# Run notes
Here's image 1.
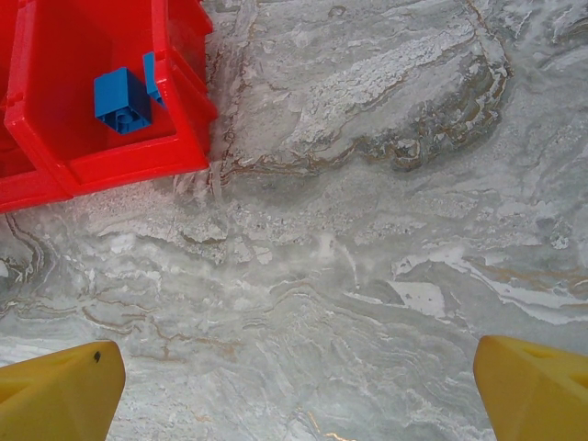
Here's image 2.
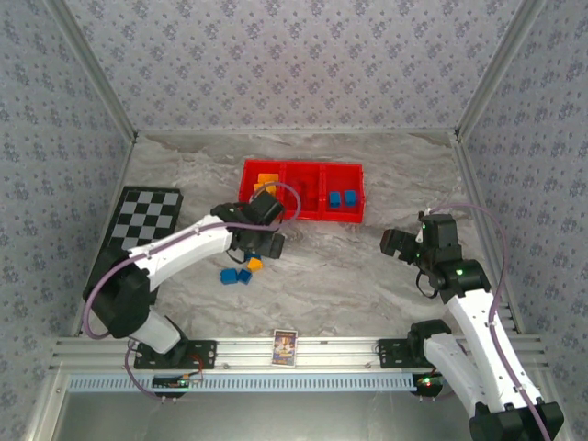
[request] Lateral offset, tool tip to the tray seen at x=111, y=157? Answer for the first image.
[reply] 13.4 cm to the left
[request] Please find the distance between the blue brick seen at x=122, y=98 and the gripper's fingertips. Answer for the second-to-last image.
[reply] 27.2 cm
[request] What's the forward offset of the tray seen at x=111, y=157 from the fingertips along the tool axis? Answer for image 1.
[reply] 18.5 cm
